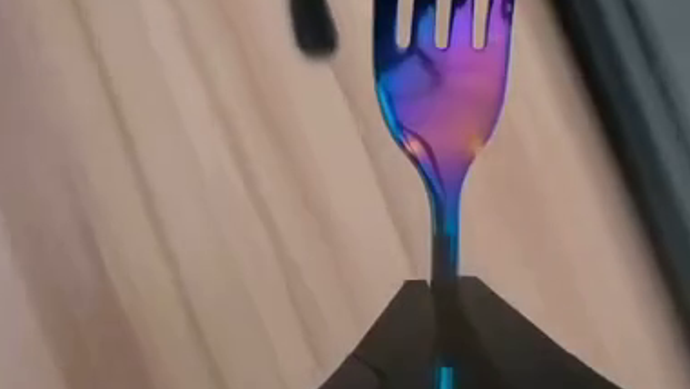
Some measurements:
Seen from the camera, the iridescent blue-purple fork at (443,75) lies at a depth of 4.0 inches.
Between point (280,31) and point (462,304), the one more in the foreground is point (462,304).
Point (227,66) appears at a camera distance of 10.0 inches.
The straight-line distance between point (621,368) and the iridescent blue-purple fork at (443,75) is 10.0 inches.
The camera is separated from point (4,188) by 8.7 inches.
The depth at point (354,71) is 10.7 inches.
Between point (603,157) and point (354,71), the distance is 5.7 inches.
